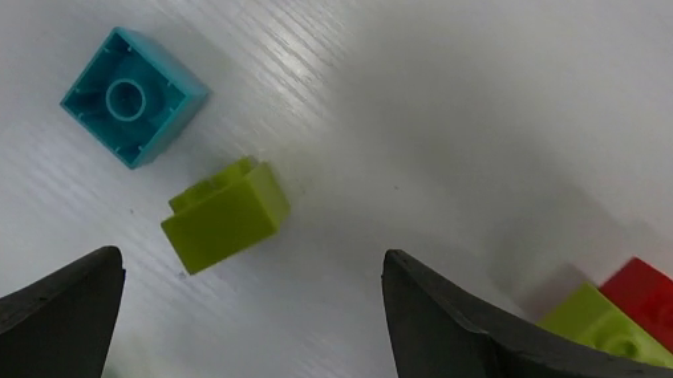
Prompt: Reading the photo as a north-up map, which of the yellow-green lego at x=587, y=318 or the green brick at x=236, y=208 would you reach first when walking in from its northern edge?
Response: the green brick

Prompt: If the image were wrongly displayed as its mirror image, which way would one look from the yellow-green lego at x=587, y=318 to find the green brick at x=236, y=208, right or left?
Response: right

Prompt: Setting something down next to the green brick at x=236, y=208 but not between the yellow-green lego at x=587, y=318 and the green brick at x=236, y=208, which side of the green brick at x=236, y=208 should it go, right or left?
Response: left

